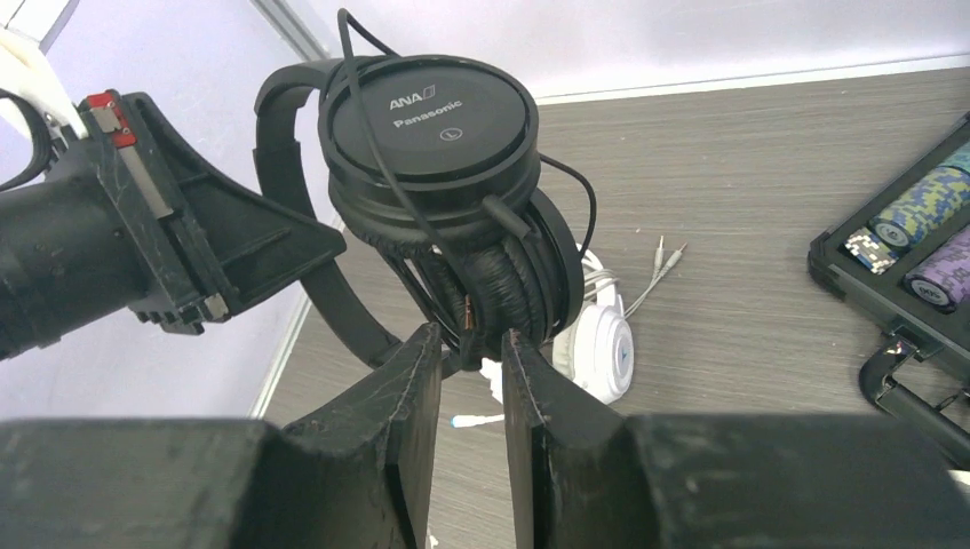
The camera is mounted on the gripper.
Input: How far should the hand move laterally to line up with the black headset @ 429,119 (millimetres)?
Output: Best guess: 12 millimetres left.
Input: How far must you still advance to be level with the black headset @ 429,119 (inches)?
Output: Approximately 2.0 inches.
